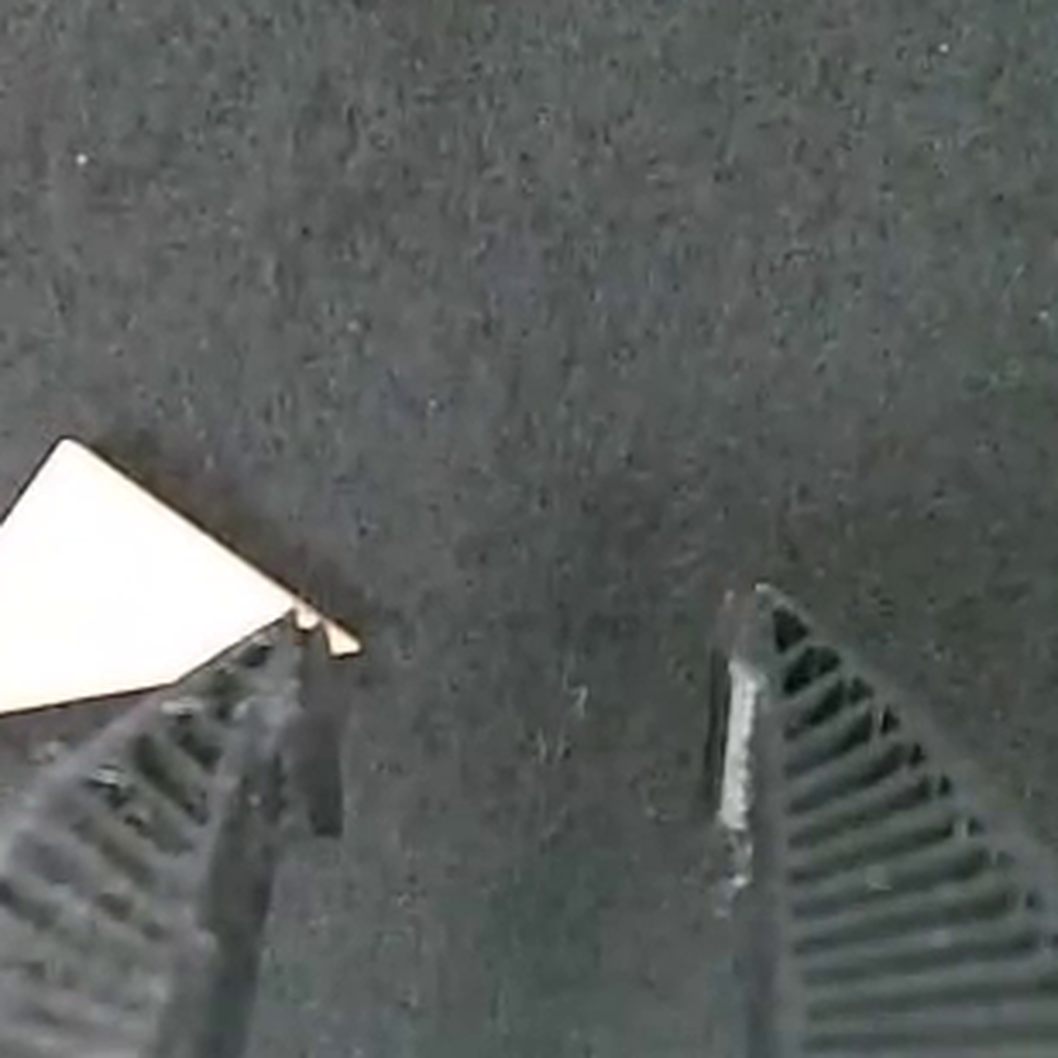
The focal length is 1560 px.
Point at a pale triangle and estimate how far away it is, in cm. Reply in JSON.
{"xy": [73, 602], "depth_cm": 15.3}
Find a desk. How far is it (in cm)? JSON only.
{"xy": [929, 70], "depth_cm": 17.2}
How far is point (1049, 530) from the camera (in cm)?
17.0
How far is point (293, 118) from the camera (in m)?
0.17
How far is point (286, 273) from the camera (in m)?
0.17
